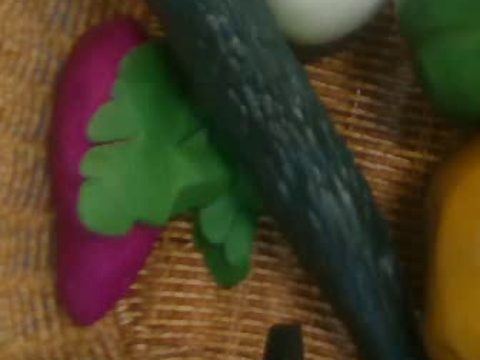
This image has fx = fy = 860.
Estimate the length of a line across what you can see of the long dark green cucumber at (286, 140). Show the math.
Actual size ≈ 3.2 cm
Edges: (244, 162), (328, 119)
Apparent size = √((328 − 244)² + (162 − 119)²) = 94 px
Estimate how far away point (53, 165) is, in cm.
30.9
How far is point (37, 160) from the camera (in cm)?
32.6
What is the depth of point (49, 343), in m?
0.327
